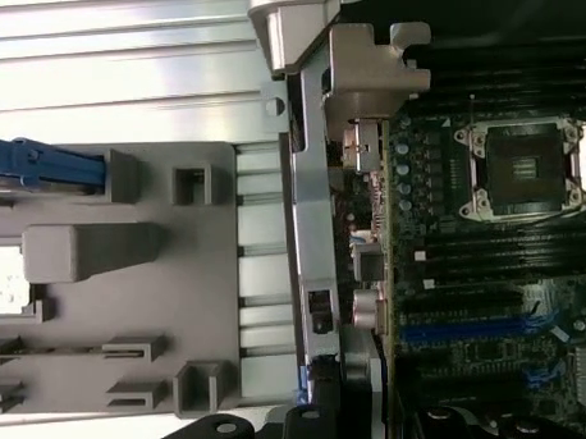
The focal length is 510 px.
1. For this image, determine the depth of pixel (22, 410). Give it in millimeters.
404 millimeters.
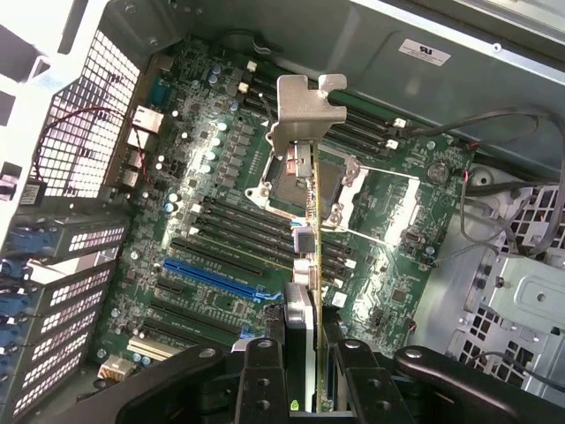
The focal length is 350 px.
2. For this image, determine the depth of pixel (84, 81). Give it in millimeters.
220 millimeters.
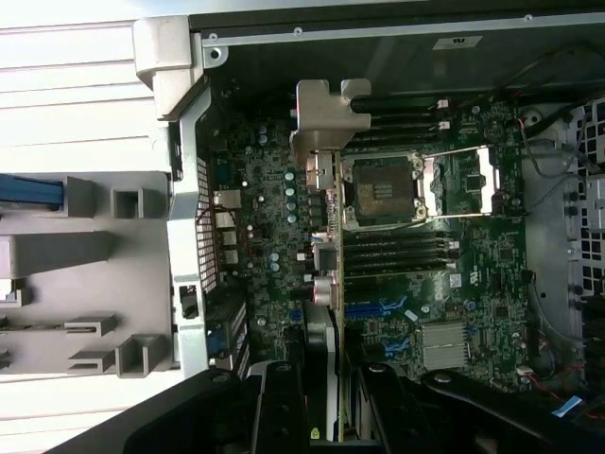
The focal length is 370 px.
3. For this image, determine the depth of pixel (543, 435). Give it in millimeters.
76 millimeters.
